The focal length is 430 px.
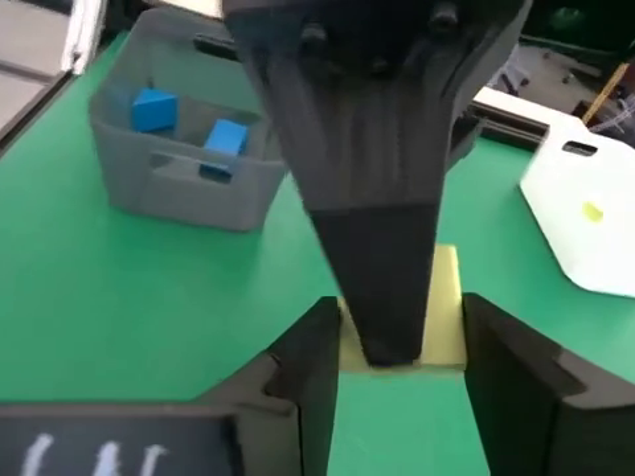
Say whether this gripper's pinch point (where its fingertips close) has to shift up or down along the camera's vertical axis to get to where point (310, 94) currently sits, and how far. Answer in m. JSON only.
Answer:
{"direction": "up", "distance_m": 0.041}

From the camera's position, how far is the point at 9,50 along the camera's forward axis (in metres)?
1.793

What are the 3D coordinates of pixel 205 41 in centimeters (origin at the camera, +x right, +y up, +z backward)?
(-10.8, 19.2, -42.4)

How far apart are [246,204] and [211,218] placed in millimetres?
33

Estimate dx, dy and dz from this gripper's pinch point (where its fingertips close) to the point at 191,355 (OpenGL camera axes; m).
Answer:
(-0.099, -0.056, -0.169)

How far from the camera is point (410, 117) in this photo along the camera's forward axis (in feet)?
0.209

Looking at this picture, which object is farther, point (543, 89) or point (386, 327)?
point (543, 89)

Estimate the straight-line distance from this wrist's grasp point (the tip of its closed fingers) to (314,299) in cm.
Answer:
22.5

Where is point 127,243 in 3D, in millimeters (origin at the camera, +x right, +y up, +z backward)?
(-137, -4, -321)

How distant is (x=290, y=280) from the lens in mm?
336

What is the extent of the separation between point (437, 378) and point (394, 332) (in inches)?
9.88

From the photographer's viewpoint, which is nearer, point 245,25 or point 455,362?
point 245,25

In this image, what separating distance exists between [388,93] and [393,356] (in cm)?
5.6

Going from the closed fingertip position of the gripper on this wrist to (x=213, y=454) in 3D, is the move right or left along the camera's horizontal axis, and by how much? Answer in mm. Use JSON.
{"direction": "left", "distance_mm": 28}

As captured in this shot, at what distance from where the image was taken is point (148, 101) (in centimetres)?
38.8

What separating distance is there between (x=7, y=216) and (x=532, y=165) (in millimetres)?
512

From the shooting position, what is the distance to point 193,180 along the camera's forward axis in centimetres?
30.8

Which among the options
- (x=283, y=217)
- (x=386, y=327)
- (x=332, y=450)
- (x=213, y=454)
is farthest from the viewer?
(x=283, y=217)

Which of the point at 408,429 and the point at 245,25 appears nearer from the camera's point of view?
the point at 245,25

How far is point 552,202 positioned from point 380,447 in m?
0.333

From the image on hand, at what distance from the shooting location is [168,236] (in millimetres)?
335

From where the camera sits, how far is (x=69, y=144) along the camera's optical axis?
1.223ft

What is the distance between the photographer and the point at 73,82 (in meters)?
0.434

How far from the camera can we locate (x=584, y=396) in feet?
0.182

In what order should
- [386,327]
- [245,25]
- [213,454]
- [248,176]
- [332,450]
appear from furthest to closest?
1. [248,176]
2. [332,450]
3. [386,327]
4. [245,25]
5. [213,454]

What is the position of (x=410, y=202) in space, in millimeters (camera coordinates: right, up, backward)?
(15, 5, -66)

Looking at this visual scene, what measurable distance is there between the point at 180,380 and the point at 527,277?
335mm
